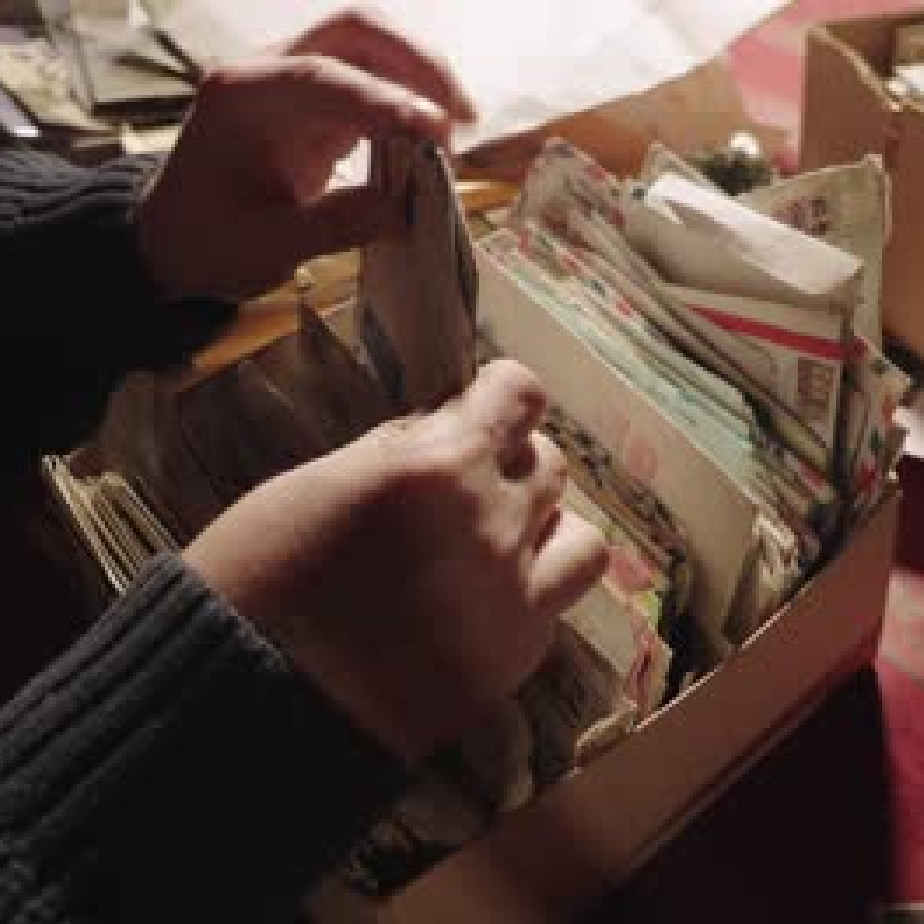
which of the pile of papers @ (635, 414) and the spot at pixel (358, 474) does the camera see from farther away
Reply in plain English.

The pile of papers @ (635, 414) is deeper.

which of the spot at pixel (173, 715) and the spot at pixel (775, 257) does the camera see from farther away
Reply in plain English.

The spot at pixel (775, 257) is deeper.

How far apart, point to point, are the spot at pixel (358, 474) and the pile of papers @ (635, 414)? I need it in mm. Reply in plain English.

About 111 mm apart.

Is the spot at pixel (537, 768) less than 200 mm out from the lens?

no

